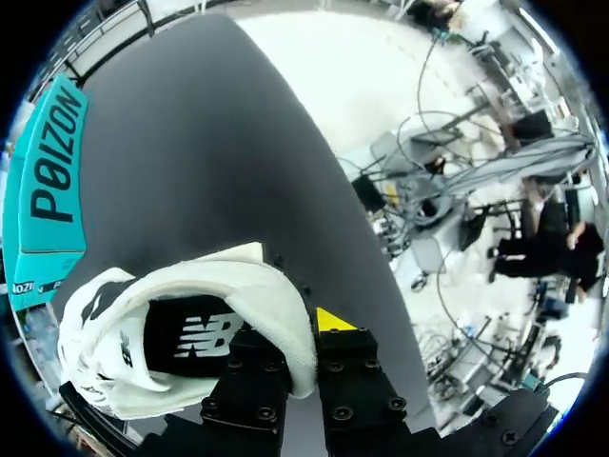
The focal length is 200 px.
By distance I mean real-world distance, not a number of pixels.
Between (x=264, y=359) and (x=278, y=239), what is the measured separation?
0.575 ft

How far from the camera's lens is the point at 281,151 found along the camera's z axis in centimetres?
24.7

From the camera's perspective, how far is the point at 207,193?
22.7cm

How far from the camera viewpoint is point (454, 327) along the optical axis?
47.74 inches

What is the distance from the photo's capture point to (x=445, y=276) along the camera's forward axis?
47.26 inches

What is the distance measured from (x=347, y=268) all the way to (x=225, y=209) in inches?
6.72

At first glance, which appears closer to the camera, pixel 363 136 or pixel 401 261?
pixel 401 261

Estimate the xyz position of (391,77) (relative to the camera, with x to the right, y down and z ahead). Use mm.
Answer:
(758, -1369, 1249)

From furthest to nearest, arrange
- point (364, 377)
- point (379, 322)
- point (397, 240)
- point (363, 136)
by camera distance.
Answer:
point (363, 136) → point (397, 240) → point (379, 322) → point (364, 377)

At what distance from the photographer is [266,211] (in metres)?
0.240

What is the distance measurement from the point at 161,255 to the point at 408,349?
0.409m

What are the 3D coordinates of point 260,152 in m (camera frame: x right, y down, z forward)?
(-0.058, -0.104, 0.241)

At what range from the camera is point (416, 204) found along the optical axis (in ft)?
3.133

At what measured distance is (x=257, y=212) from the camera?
23.8 centimetres

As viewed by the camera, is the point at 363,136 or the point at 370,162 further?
the point at 363,136

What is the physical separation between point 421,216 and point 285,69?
1331mm

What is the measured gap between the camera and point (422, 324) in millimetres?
1152

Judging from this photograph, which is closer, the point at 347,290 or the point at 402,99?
the point at 347,290

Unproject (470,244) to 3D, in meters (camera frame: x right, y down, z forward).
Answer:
(0.803, 0.052, 0.733)

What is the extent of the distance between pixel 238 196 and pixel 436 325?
63.41 inches

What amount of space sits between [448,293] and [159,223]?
5.569 ft

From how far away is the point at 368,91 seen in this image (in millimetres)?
1178

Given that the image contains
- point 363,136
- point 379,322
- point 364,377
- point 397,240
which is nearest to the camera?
point 364,377
